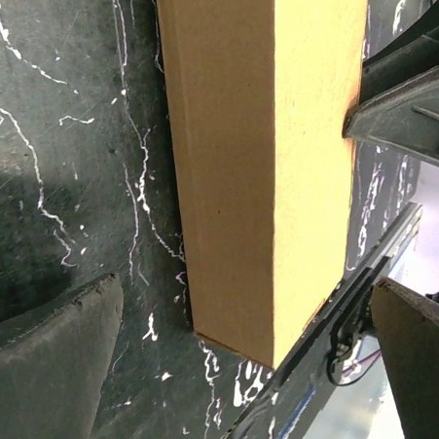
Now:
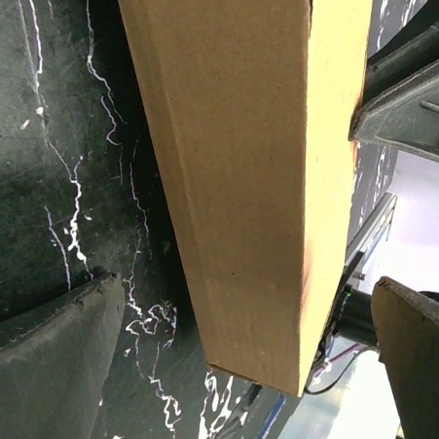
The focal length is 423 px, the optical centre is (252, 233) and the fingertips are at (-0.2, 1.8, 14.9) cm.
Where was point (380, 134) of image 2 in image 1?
[373, 134]
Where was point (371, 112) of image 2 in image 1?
[362, 113]
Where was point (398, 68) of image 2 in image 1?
[390, 72]
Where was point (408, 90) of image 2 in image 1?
[398, 94]
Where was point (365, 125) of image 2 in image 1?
[357, 124]
